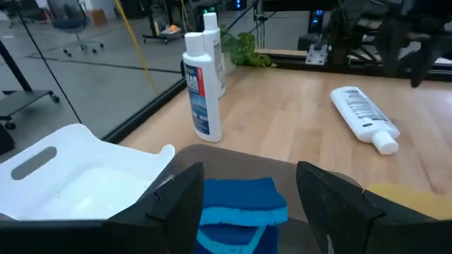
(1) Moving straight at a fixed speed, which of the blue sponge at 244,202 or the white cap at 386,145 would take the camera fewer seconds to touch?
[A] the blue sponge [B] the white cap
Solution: A
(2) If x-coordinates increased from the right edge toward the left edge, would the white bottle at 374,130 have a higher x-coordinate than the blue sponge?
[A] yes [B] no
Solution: B
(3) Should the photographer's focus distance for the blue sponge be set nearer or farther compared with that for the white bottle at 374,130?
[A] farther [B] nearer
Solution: B
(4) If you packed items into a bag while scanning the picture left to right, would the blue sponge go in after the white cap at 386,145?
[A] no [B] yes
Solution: A
